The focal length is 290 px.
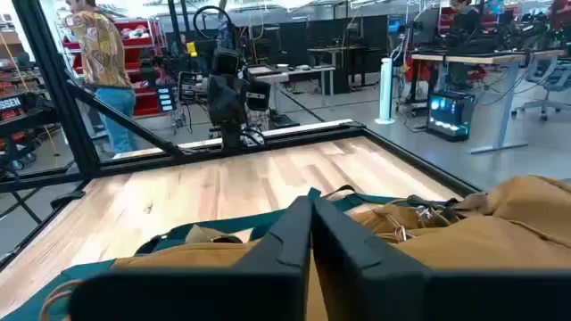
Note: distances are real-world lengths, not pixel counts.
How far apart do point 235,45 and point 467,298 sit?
0.677 metres

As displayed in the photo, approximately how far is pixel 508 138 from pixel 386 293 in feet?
12.581

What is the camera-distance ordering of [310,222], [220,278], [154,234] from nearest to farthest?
[220,278]
[310,222]
[154,234]

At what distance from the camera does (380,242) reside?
7.0 cm

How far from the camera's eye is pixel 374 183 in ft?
1.830

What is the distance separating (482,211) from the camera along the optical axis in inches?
12.00

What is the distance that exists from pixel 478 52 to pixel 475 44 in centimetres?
7.9

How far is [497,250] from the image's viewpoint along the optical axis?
0.703 feet

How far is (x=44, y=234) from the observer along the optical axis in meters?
0.494

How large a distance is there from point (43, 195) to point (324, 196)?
63.0 cm

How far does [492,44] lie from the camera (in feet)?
8.635

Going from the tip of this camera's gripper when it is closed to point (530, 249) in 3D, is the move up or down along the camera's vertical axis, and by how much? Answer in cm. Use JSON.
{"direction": "down", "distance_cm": 4.9}

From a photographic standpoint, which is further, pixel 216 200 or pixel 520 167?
pixel 520 167

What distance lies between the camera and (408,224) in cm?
28.3

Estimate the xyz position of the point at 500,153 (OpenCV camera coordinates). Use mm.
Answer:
(2075, -65, 2754)

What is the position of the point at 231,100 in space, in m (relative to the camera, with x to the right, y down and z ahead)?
(-0.106, -0.119, 0.572)

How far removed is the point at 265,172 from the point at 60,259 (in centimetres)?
39.0

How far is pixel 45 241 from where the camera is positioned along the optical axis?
18.76 inches

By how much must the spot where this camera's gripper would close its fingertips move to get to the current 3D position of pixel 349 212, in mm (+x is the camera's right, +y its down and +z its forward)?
(96, 68, 368)

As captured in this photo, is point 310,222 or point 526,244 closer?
point 310,222

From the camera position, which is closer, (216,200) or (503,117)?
(216,200)

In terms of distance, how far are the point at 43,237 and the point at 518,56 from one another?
3276 millimetres

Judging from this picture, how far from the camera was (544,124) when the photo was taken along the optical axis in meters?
3.312

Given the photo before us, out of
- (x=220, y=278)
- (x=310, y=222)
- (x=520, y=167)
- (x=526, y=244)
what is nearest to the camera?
(x=220, y=278)

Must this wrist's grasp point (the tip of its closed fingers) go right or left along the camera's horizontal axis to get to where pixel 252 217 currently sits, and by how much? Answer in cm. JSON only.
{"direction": "left", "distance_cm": 6.5}

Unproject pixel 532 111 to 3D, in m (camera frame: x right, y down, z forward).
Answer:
(3.218, -0.633, 3.713)

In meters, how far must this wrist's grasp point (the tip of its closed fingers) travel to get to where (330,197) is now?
0.425
